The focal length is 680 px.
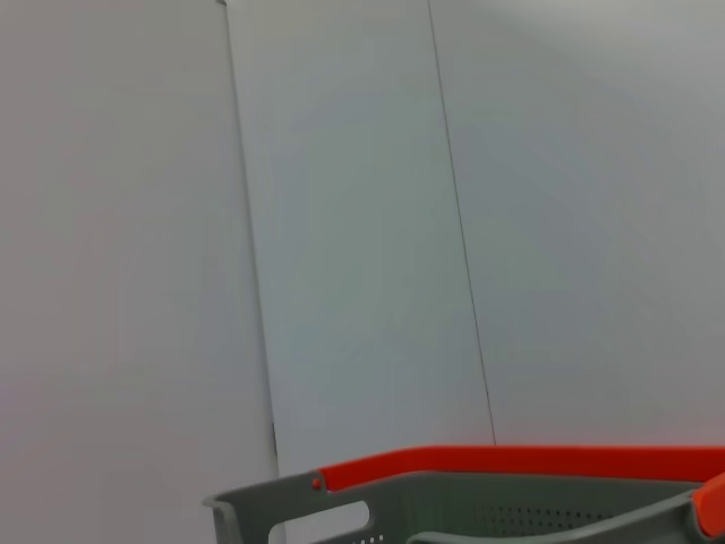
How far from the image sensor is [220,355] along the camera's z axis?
94.0 cm

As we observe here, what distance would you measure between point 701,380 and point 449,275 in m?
0.266

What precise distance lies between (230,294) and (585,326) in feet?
1.771

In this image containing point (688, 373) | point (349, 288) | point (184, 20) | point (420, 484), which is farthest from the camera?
point (184, 20)

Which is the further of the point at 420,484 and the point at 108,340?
the point at 108,340

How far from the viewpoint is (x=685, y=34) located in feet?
1.638

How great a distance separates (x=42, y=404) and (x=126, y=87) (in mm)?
425

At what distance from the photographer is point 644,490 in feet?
1.713

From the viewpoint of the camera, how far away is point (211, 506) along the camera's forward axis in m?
0.544

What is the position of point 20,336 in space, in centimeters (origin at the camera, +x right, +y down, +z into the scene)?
(-40.6, 7.1, 80.8)

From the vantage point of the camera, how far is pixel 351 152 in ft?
2.674

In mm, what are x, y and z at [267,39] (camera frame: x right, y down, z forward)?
(-139, -324, 947)

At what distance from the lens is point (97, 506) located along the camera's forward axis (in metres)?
0.817

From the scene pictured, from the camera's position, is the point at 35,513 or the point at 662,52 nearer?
the point at 662,52

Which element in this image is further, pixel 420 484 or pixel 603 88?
pixel 420 484

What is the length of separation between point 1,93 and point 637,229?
748mm

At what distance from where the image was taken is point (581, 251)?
577mm

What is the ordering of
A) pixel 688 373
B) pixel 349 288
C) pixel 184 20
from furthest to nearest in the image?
pixel 184 20 > pixel 349 288 > pixel 688 373

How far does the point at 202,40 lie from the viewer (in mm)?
1013

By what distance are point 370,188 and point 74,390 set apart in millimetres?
429

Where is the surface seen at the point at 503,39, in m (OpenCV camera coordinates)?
(0.123, -0.216, 0.632)

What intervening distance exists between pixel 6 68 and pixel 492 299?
65.8cm

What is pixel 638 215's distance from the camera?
53.5cm
